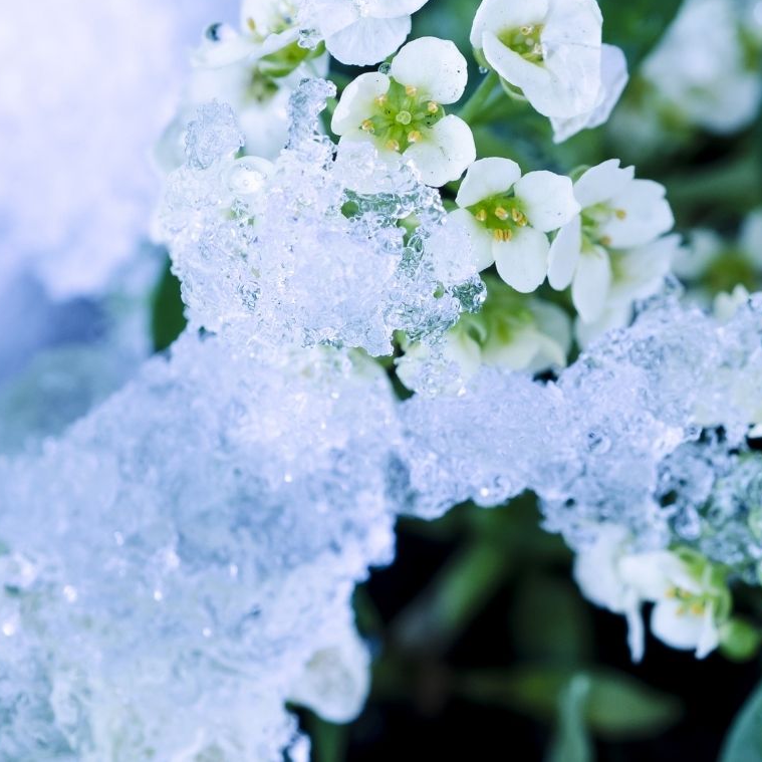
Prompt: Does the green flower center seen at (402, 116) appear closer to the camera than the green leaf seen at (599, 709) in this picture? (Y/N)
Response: Y

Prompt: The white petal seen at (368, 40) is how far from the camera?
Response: 6.8 cm

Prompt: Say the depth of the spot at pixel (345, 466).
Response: 7.6 cm

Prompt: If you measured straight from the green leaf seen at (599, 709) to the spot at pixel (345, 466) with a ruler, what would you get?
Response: 2.6 cm

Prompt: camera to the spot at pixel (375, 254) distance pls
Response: 6.8 cm

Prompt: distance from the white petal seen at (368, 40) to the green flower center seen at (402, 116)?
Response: 0.3 cm

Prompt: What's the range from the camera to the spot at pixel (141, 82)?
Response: 9.9 cm

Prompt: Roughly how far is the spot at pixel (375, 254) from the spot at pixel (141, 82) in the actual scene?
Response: 3.6 cm

